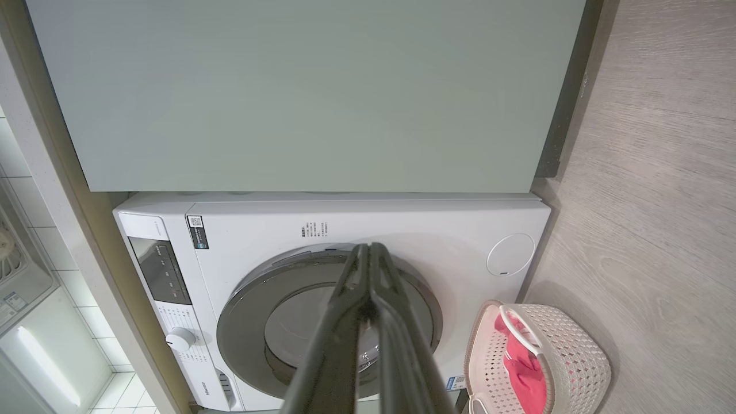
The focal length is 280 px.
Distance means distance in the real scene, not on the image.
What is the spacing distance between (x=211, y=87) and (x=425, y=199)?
1.366ft

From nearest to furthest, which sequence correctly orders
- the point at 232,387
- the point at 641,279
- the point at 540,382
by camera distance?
the point at 641,279 < the point at 540,382 < the point at 232,387

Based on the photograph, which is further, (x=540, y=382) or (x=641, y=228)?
(x=540, y=382)

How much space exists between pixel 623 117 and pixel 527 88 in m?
0.173

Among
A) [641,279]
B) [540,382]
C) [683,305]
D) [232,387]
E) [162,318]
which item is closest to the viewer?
[683,305]

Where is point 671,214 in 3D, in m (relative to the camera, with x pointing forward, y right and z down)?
(0.402, 0.452, -0.026)

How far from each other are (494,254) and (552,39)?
41.5cm

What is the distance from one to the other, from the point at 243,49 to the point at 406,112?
0.269 meters

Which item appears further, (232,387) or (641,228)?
(232,387)

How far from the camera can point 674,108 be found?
39.2 cm

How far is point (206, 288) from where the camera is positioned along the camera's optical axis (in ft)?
1.898

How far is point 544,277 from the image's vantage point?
0.667 metres

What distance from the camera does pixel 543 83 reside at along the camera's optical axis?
488mm

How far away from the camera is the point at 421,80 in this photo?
0.461 metres

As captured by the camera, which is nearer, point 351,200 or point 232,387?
point 351,200

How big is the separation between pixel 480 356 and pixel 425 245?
1.171ft

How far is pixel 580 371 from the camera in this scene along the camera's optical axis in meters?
0.465

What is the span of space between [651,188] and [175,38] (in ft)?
2.491

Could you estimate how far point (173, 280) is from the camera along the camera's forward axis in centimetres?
56.7

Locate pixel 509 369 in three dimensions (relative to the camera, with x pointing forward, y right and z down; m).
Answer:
(0.593, 0.298, 0.293)

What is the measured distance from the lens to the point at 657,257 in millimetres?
422

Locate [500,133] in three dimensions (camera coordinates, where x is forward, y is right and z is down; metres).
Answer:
(0.519, 0.243, -0.182)

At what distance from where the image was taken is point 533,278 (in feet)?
2.298
